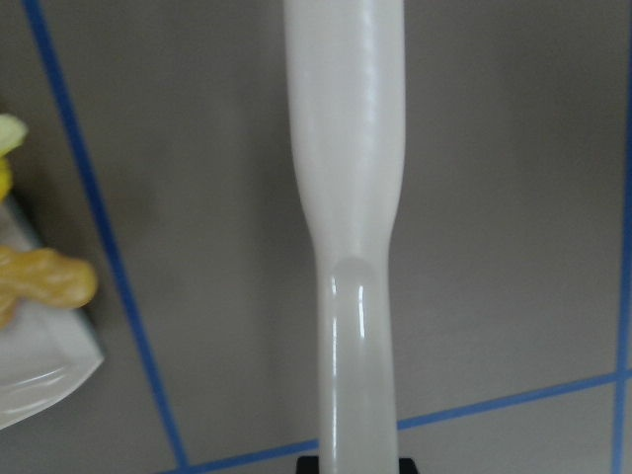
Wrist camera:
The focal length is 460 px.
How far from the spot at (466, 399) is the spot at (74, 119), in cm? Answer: 38.3 centimetres
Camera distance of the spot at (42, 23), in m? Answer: 0.289 metres
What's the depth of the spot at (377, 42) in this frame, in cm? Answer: 14.1 centimetres
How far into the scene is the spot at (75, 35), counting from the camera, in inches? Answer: 11.5 inches
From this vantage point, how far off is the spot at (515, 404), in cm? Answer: 41.0 centimetres
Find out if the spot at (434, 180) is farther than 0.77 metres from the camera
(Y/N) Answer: N
